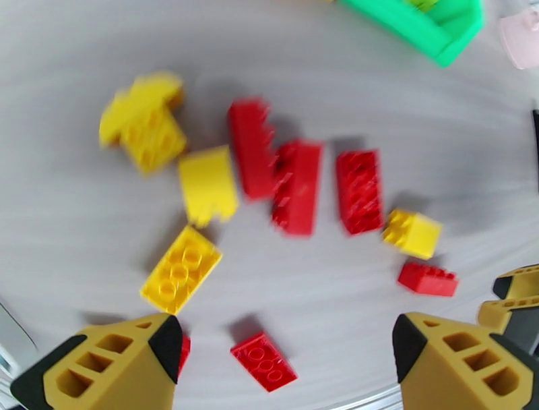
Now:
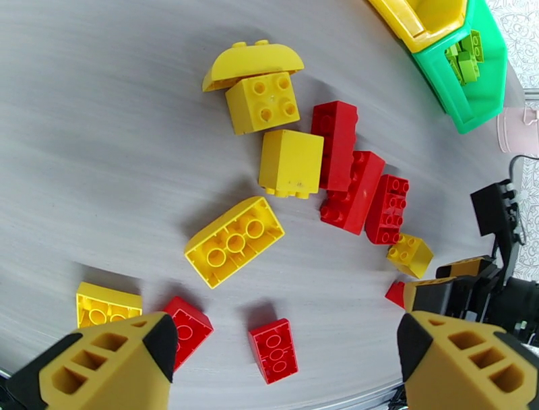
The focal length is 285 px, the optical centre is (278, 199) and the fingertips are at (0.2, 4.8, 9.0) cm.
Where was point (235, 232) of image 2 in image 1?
[177, 263]
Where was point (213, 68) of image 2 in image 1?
[100, 129]
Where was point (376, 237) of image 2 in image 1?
[351, 227]
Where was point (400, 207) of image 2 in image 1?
[373, 184]
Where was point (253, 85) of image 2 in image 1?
[126, 135]
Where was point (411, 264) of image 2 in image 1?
[412, 244]
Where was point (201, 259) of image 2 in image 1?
[158, 292]
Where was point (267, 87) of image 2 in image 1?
[138, 131]
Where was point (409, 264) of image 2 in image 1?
[408, 244]
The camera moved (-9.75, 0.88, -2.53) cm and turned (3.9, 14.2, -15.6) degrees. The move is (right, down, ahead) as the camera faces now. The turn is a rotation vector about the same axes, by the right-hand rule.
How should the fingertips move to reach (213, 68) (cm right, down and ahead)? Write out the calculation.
Same point in image 1: (100, 129)
Lens distortion: too large to triangulate
Depth by eye ≈ 15.1 cm
Right of the camera ≈ -3.8 cm
Down from the camera ≈ -7.7 cm
Offset = (right, down, depth) - fingertips = (-3.8, -7.7, 15.1) - (0.2, 4.8, 9.0) = (-4.0, -12.5, 6.1) cm
Between the fingers? no
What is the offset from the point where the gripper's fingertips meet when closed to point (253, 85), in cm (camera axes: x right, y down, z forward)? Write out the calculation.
Same point in image 1: (126, 135)
Lens distortion: too large to triangulate
Depth by eye ≈ 15.5 cm
Right of the camera ≈ -1.4 cm
Down from the camera ≈ -6.6 cm
Offset = (right, down, depth) - fingertips = (-1.4, -6.6, 15.5) - (0.2, 4.8, 9.0) = (-1.6, -11.4, 6.5) cm
Between the fingers? no
